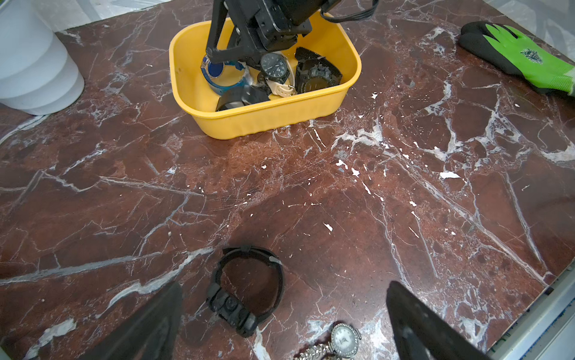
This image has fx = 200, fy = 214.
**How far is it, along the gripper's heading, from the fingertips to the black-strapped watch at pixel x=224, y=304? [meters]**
0.047 m.

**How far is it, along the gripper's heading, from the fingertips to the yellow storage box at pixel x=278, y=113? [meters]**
0.208 m.

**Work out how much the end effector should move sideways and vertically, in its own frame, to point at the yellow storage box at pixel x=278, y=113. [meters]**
Left: 0.010 m, up: 0.041 m.

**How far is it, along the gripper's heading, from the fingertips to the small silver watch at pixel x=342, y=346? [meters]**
0.043 m.

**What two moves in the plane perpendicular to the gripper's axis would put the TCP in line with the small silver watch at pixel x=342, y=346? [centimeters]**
Right: 5.4 cm, down: 13.6 cm.

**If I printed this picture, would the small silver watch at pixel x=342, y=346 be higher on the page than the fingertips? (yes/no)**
No.

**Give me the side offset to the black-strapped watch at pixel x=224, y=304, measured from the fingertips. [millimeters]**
Left: 53 mm.

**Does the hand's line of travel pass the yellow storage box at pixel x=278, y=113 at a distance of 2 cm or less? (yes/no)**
No.

